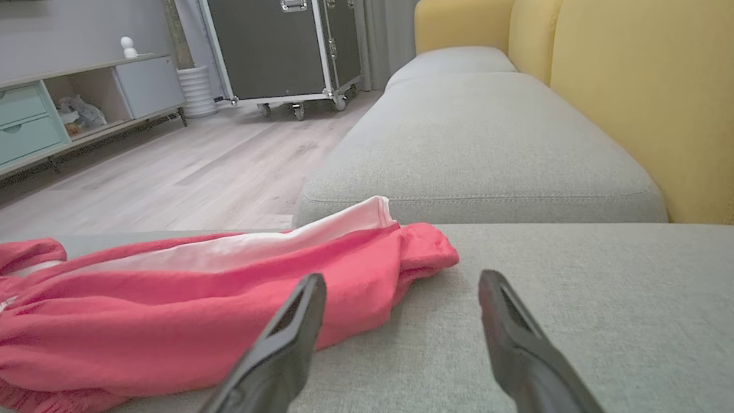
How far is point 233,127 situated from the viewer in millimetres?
2710

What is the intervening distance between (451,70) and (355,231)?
1.491 m

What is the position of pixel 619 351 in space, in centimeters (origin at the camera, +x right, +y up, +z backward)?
(14.5, -8.2, -19.6)

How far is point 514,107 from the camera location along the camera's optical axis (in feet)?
2.694

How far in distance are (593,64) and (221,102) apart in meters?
3.427

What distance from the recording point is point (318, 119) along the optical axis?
2.648 m

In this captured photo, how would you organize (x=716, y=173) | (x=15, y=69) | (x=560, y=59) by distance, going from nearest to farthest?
(x=716, y=173) < (x=560, y=59) < (x=15, y=69)

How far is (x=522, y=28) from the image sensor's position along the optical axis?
184.0 centimetres

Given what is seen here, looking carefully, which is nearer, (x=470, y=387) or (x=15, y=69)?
(x=470, y=387)

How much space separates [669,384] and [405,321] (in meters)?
0.150

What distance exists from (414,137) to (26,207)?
1916mm

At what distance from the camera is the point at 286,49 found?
250.0 centimetres

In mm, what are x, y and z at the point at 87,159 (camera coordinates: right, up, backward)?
(-1685, 279, -2432)

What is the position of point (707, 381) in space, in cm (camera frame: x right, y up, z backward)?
(17.8, -9.1, -17.1)

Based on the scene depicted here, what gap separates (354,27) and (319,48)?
856 mm

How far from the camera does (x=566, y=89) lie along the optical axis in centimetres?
112.2

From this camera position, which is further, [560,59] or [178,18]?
[178,18]

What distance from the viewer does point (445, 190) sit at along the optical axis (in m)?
0.537

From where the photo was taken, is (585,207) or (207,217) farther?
(207,217)

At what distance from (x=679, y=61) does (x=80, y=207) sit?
2.013 metres

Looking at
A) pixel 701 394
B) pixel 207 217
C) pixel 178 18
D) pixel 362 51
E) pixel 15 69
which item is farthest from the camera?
pixel 362 51

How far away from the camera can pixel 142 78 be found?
2544 mm

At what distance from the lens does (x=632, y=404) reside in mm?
165
